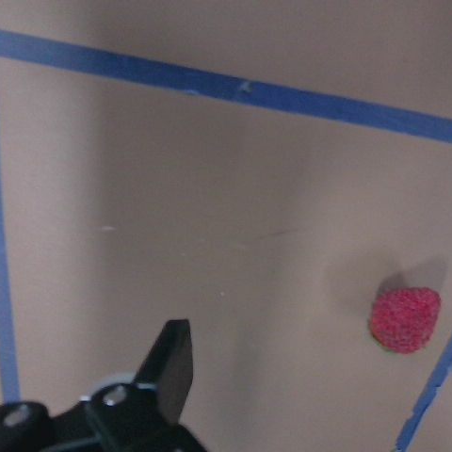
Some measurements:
To grasp the strawberry, the gripper must open about 0.03 meters.
